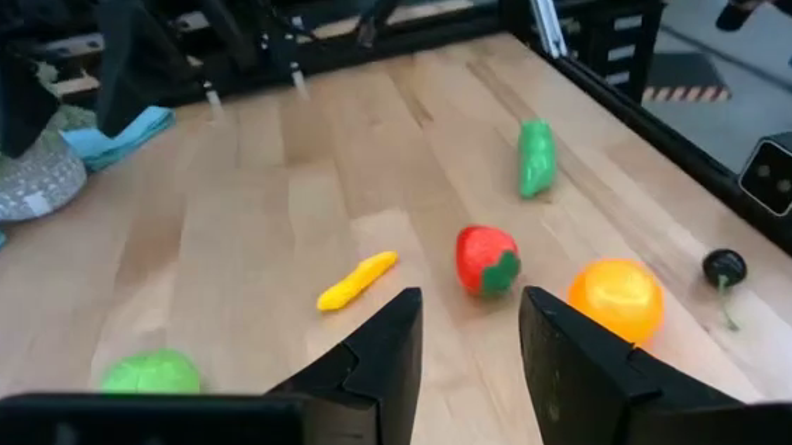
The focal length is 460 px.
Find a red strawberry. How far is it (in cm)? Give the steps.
Position in the image: (485, 258)
Edge pixels: (487, 226), (487, 296)
Size in pixels = 296 - 226 = 70 px
Physical size ≈ 4.4 cm
Distance = focal length × physical size / size in pixels = 460 × 4.4 / 70 = 28.9 cm
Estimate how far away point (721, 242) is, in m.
0.320
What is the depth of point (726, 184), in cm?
35.7
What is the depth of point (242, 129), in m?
0.507
